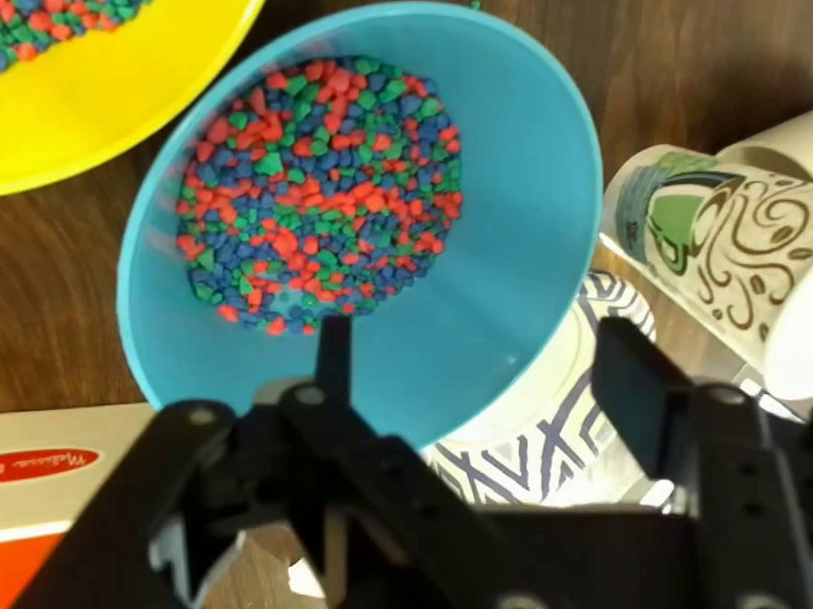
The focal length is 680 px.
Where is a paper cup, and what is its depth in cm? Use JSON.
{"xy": [793, 264], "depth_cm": 24.8}
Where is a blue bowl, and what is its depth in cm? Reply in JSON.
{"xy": [448, 340], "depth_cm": 30.7}
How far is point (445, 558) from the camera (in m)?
0.075
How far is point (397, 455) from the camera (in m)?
0.097
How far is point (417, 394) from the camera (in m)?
0.299
